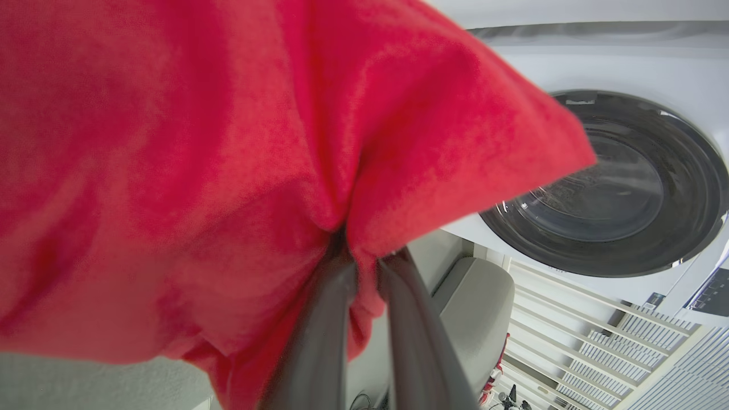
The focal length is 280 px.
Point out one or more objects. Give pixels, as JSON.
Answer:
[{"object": "dark round door", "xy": [615, 187]}]

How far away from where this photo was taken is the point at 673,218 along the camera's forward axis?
1.524 ft

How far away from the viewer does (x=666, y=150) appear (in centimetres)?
42.9
